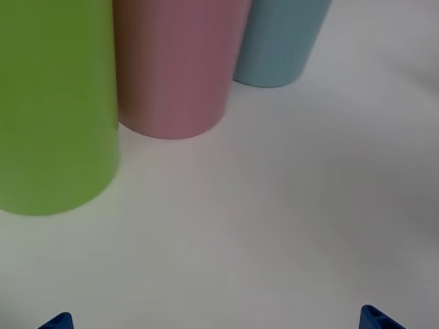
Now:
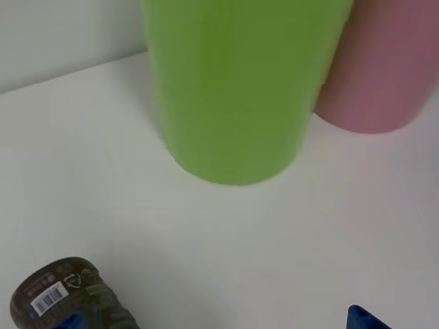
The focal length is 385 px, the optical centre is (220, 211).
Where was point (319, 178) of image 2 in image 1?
[143, 188]
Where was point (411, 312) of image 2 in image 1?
[247, 288]
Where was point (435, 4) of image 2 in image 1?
[190, 12]
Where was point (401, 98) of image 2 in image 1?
[197, 100]
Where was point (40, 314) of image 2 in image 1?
out of view
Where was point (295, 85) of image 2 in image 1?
[77, 98]
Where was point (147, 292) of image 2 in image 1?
out of view
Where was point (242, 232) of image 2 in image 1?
[73, 257]
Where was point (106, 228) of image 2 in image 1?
out of view
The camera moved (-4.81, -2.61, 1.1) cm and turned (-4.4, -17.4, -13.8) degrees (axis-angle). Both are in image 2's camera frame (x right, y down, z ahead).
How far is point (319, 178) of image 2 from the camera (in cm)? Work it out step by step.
Match in image 1: (143, 188)
Lens distortion: small
Corrected for the turn = (143, 188) rotated by (4.4, 17.4, 13.8) degrees = (271, 155)
Shift in x = 271 - 319 = -48 px
Pixels from centre = 271 - 220 = 51 px
Depth = (focal length * move right - pixels from centre * move ahead) / shift = (385 * (-4.81) - 51 * 1.1) / (-48) = (-1851.85 - 56.1) / (-48) = -1907.95 / (-48) = 39.7 cm
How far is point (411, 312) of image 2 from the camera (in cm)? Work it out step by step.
Match in image 1: (247, 288)
Lens distortion: small
Corrected for the turn = (247, 288) rotated by (4.4, 17.4, 13.8) degrees = (351, 281)
Shift in x = 351 - 411 = -60 px
Pixels from centre = 351 - 220 = 131 px
Depth = (focal length * move right - pixels from centre * move ahead) / shift = (385 * (-4.81) - 131 * 1.1) / (-60) = (-1851.85 - 144.1) / (-60) = -1995.95 / (-60) = 33.3 cm
